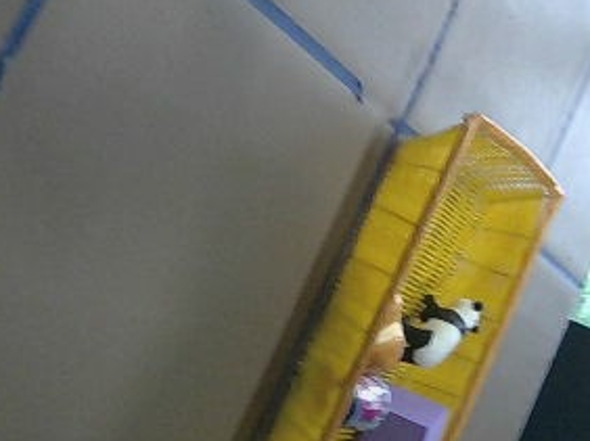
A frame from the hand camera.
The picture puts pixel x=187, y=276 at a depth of 625 millimetres.
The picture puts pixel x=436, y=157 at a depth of 762 millimetres.
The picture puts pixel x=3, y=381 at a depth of 523 millimetres.
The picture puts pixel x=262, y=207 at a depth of 668 millimetres.
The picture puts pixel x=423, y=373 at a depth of 986 millimetres.
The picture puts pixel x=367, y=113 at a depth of 742 millimetres.
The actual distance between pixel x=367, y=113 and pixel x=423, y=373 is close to 346 millimetres.
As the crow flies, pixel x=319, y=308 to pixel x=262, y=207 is 153 millimetres.
